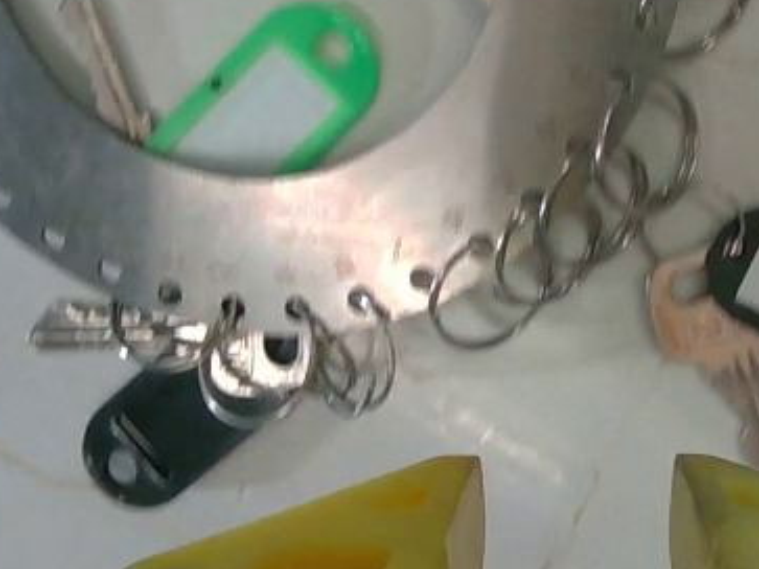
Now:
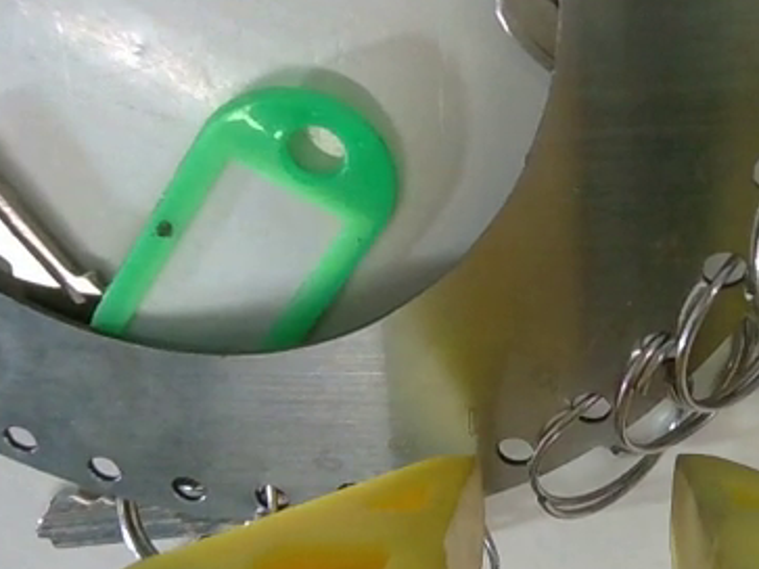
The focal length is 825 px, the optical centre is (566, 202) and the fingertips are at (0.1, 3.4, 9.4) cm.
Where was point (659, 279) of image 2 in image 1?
[537, 152]
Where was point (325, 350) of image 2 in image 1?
[303, 182]
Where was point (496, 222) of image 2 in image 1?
[440, 100]
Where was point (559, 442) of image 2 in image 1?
[455, 276]
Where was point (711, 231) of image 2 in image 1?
[573, 122]
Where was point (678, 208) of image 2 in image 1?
[555, 104]
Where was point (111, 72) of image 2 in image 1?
out of view
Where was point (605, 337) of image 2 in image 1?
[498, 192]
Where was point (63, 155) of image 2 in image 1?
[157, 29]
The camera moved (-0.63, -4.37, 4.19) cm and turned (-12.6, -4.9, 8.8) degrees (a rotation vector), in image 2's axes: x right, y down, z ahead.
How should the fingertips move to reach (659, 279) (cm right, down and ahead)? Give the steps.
Match in image 1: (537, 152)
Lens distortion: small
Without the rotation = (537, 152) rotated by (12.6, 4.9, -8.8) degrees = (586, -35)
Parallax in y = -35 − 279 = -314 px
Pixels from centre = -35 − 202 = -237 px
Depth = (focal length × move down − pixels from centre × move ahead) ÷ parallax = (825 × (-4.37) − (-237) × 4.19) ÷ (-314) = (-3605.25 − (-993.03)) ÷ (-314) = -2612.22 ÷ (-314) = 8.3 cm
Right of the camera = (x − centre x) × depth ÷ focal length = (659 − 566) × 8.3 ÷ 825 = 0.9 cm
Down from the camera = (y − centre y) × depth ÷ focal length = (279 − 202) × 8.3 ÷ 825 = 0.8 cm
Offset = (right, down, depth) − fingertips = (0.9, 0.8, 8.3) − (0.1, 3.4, 9.4) = (0.8, -2.6, -1.1) cm
Between the fingers? no
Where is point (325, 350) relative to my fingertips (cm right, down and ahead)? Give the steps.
Match in image 1: (303, 182)
Lens distortion: small
Without the rotation = (303, 182) rotated by (12.6, 4.9, -8.8) degrees = (360, 36)
Parallax in y = 36 − 350 = -314 px
Pixels from centre = 36 − 202 = -166 px
Depth = (focal length × move down − pixels from centre × move ahead) ÷ parallax = (825 × (-4.37) − (-166) × 4.19) ÷ (-314) = (-3605.25 − (-695.54)) ÷ (-314) = -2909.71 ÷ (-314) = 9.3 cm
Right of the camera = (x − centre x) × depth ÷ focal length = (325 − 566) × 9.3 ÷ 825 = -2.7 cm
Down from the camera = (y − centre y) × depth ÷ focal length = (350 − 202) × 9.3 ÷ 825 = 1.7 cm
Offset = (right, down, depth) − fingertips = (-2.7, 1.7, 9.3) − (0.1, 3.4, 9.4) = (-2.8, -1.7, -0.1) cm
Between the fingers? maybe
